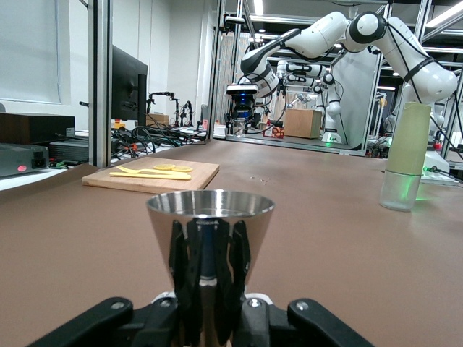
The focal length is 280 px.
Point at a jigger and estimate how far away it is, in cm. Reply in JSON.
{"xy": [210, 231], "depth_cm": 9.2}
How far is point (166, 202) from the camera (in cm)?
13.1
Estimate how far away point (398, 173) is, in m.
0.613
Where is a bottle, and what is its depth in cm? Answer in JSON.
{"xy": [407, 152], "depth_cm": 59.5}
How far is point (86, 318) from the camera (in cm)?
10.7
